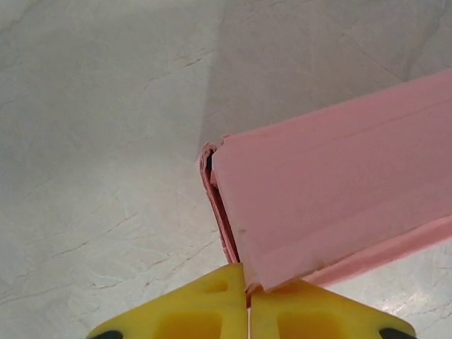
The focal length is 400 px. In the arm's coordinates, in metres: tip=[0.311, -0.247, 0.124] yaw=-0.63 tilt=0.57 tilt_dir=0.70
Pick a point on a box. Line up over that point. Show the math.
Box: pixel (383, 168)
Where the gripper would land: (214, 231)
Offset right in the image ≈ 0.031 m
Offset up in the image ≈ 0.027 m
Image right, in the arm's axes = (cos(yaw), sin(yaw)) = (cos(-0.63), sin(-0.63)) = (0.808, -0.589)
Image up, in the arm's axes = (-sin(yaw), cos(yaw)) = (0.589, 0.808)
Move = offset right × image right + offset up × image up = 0.031 × (0.808, -0.589) + 0.027 × (0.589, 0.808) = (0.041, 0.004) m
Target = tip + move = (0.311, -0.247) + (0.041, 0.004) = (0.352, -0.243) m
Distance to move = √(0.041² + 0.004²) = 0.041 m
Lined up to begin with (within 0.02 m)? 0.041 ≥ 0.02, so no
